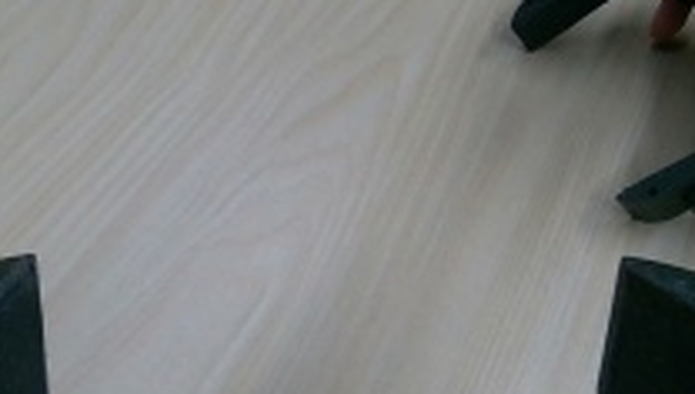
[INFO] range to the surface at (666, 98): 327 mm.
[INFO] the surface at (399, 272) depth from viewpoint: 255 mm.
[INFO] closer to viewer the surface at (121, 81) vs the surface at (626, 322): The surface at (626, 322).
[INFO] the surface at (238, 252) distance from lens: 249 mm.
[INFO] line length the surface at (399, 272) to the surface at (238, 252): 56 mm.
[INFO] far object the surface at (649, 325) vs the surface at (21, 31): The surface at (21, 31).
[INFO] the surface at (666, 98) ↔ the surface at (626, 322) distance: 260 mm.
